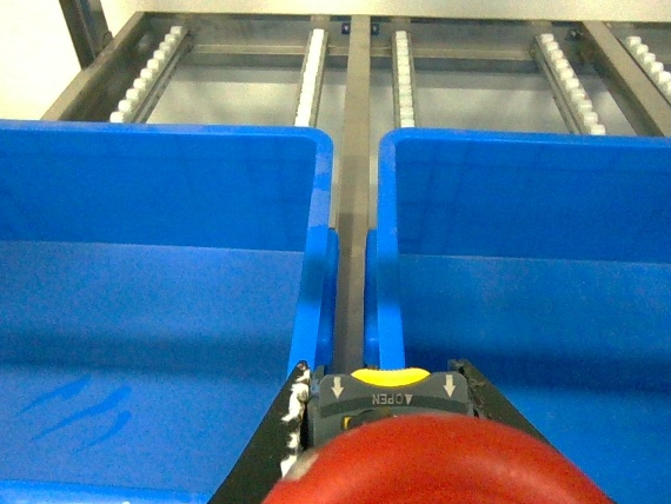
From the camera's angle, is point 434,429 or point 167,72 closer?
point 434,429

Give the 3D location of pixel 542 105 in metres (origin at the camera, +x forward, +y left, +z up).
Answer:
(1.053, -0.456, 0.324)

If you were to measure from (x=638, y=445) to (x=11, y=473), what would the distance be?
20.95 inches

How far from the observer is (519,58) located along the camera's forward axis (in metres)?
0.99

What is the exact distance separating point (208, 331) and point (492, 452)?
0.43 m

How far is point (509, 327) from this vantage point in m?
0.48

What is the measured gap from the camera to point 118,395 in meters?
0.43

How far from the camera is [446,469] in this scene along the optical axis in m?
0.07

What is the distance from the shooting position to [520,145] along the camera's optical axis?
1.386 ft

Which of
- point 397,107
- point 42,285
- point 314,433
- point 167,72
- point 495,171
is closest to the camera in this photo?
point 314,433

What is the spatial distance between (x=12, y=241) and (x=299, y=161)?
0.37m

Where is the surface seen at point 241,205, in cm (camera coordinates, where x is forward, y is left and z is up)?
(48.9, 9.5, 4.7)

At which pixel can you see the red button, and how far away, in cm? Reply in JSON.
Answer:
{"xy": [436, 478], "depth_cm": 6.1}

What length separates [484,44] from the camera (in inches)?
39.27

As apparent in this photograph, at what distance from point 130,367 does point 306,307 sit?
24.4 centimetres

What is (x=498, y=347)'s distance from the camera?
463mm

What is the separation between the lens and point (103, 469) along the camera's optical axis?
15.33 inches

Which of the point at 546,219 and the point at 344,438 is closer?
the point at 344,438
